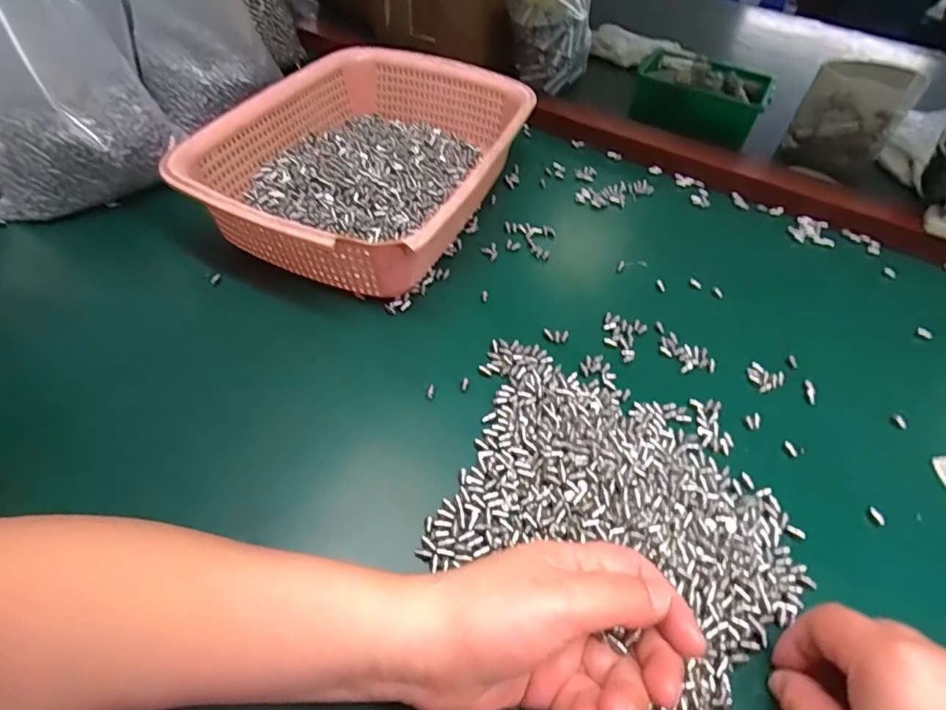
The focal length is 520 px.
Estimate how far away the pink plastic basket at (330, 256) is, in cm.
45.7
